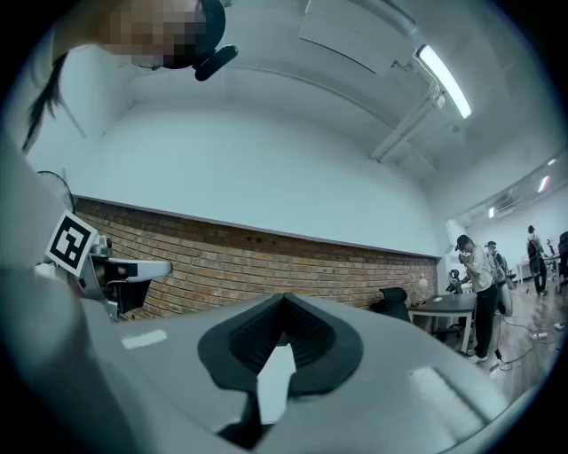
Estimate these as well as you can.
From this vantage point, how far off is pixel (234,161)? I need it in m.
Roughly 1.098 metres.
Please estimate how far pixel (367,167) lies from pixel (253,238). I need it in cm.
Estimated: 179.7 centimetres.
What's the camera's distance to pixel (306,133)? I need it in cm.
The depth is 151.5 centimetres.
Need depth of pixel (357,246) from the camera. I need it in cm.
116.7 centimetres, roughly.
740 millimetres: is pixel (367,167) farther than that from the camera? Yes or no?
Yes.
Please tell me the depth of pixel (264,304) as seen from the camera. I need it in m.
The depth is 0.089 metres.
